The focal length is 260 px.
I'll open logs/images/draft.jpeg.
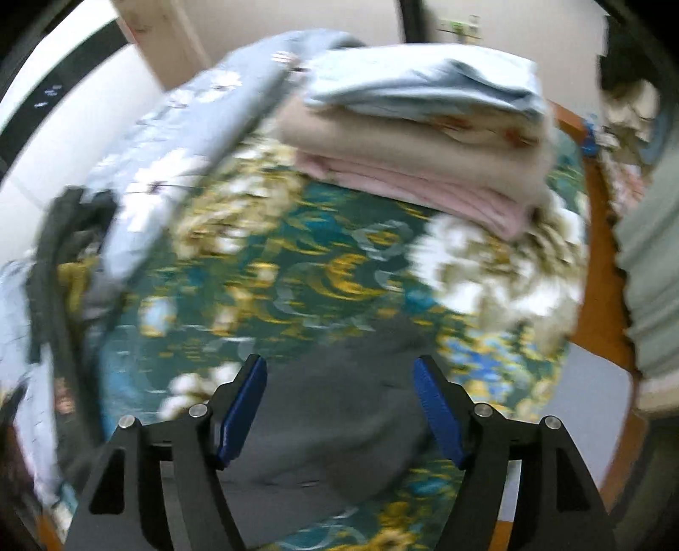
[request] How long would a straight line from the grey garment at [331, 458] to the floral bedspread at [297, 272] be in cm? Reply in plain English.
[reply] The estimated distance from the floral bedspread at [297, 272] to the grey garment at [331, 458] is 19.6 centimeters.
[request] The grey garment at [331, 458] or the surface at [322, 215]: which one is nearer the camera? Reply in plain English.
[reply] In the comparison between the grey garment at [331, 458] and the surface at [322, 215], the closer to the camera is the grey garment at [331, 458].
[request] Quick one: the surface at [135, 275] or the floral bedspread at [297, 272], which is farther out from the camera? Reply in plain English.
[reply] From the camera's viewpoint, the farther of the floral bedspread at [297, 272] and the surface at [135, 275] is the surface at [135, 275].
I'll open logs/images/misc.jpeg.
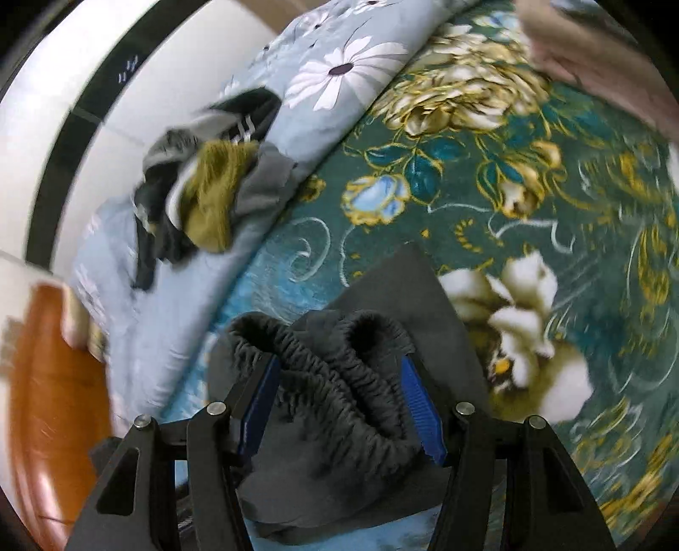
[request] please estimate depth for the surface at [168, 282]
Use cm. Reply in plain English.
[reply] The z-distance from the camera to the surface at [168, 282] is 44.8 centimeters.
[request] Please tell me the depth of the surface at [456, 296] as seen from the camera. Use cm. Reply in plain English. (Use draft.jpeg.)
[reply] The camera is separated from the surface at [456, 296] by 23.9 centimeters.
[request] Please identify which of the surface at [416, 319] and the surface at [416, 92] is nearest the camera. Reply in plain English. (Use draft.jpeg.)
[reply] Of the surface at [416, 319] and the surface at [416, 92], the camera is closer to the surface at [416, 92].
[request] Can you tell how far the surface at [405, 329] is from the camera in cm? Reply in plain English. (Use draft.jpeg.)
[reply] The image puts the surface at [405, 329] at a depth of 23.7 centimeters.
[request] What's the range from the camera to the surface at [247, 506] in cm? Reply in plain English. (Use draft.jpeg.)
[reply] The camera sees the surface at [247, 506] at a depth of 17.9 centimeters.
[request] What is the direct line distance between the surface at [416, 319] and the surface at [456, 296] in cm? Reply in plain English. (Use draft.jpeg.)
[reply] The distance of the surface at [416, 319] from the surface at [456, 296] is about 4.8 centimeters.
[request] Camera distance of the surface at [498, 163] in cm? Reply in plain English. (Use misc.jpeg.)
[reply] The depth of the surface at [498, 163] is 18.8 centimeters.
